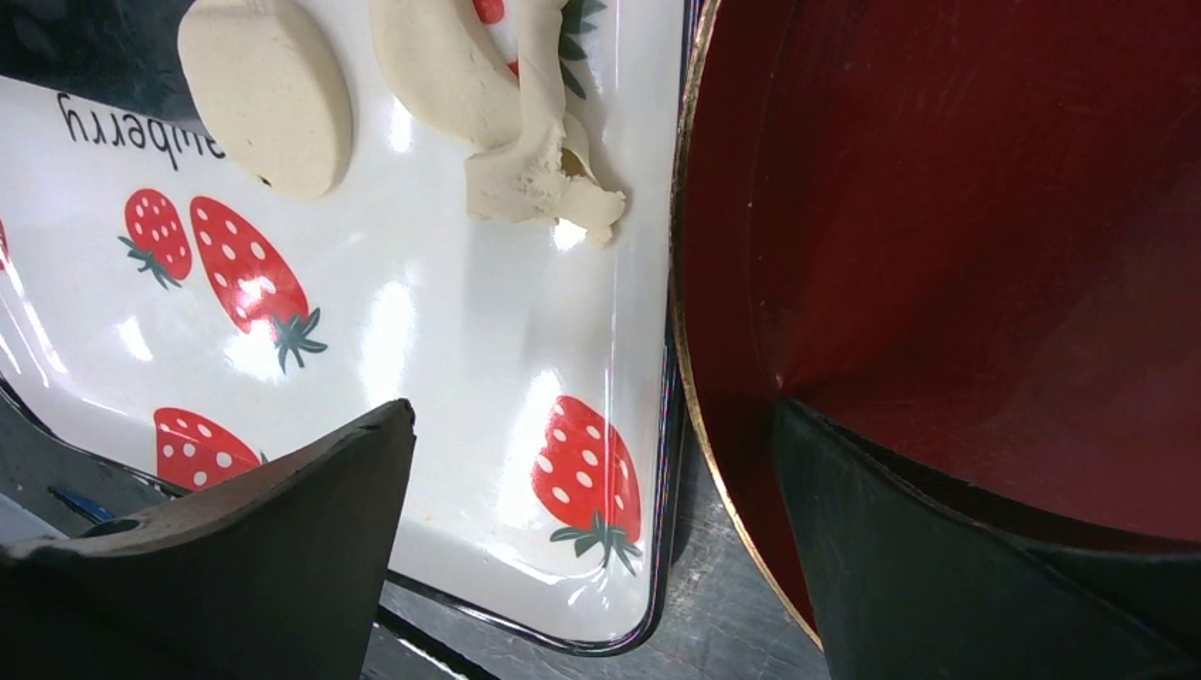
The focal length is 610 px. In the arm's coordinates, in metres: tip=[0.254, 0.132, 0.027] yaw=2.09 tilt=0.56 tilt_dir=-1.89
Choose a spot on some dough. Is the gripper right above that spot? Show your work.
Dough: pixel (257, 53)
Going straight down, the gripper lands at: (620, 376)
Offset right in the image ≈ -0.106 m
Offset up in the image ≈ 0.079 m
Image right, in the arm's axes = (cos(yaw), sin(yaw)) = (cos(2.09), sin(2.09)) = (-0.496, 0.868)
Image up, in the arm's axes = (-sin(yaw), cos(yaw)) = (-0.868, -0.496)
Move = offset right · image right + offset up · image up = -0.106 · (-0.496, 0.868) + 0.079 · (-0.868, -0.496) = (-0.016, -0.131) m
Goal = tip + move = (0.254, 0.132) + (-0.016, -0.131) = (0.238, 0.001) m
Distance to move = √((-0.016)² + (-0.131)²) = 0.132 m
Lined up (within 0.02 m)? 0.132 ≥ 0.02, so no
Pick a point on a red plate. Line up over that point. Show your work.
Red plate: pixel (939, 230)
Going straight down, the gripper lands at: (620, 376)
Offset right in the image ≈ 0.067 m
Offset up in the image ≈ 0.048 m
Image right, in the arm's axes = (cos(yaw), sin(yaw)) = (cos(2.09), sin(2.09)) = (-0.496, 0.868)
Image up, in the arm's axes = (-sin(yaw), cos(yaw)) = (-0.868, -0.496)
Move = offset right · image right + offset up · image up = 0.067 · (-0.496, 0.868) + 0.048 · (-0.868, -0.496) = (-0.075, 0.034) m
Goal = tip + move = (0.254, 0.132) + (-0.075, 0.034) = (0.179, 0.166) m
Distance to move = √((-0.075)² + 0.034²) = 0.082 m
Lined up before moving (within 0.02 m)? 0.082 ≥ 0.02, so no
